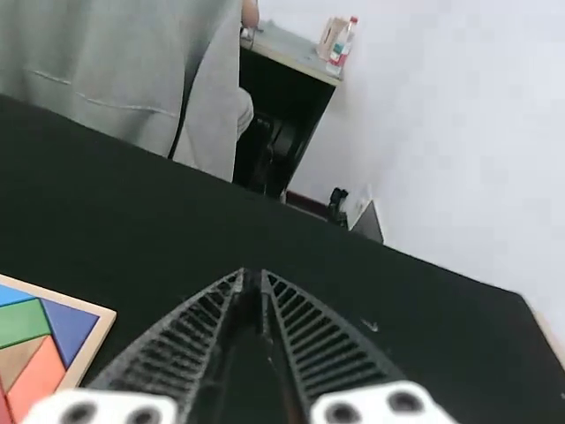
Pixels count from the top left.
Could you estimate how far the tray at <100, 320> is from the camera? (in centimeters)
Around 32.3 cm.
What's the distance from my viewpoint to pixel <46, 385>? (in centimeters)
Estimated at 27.0 cm.
I want to know how far pixel <240, 242> is from the tray at <100, 320>. (in centimeters)
Roughly 17.2 cm.
How far away does pixel <554, 269> sit from the point where this was shot? (in centimeters)
Roughly 81.0 cm.
what depth is pixel <392, 195> at
(in centimeters)
159.7 cm, roughly.
how far away is pixel <240, 242> from the camera in this shot
(in centimeters)
45.4 cm.
Need the closer of pixel <377, 233> and pixel <348, 256> to the camera.
Pixel <348, 256>, I think.
So is pixel <28, 316> further from the camera than 40 cm, would you say? (yes/no)
No.
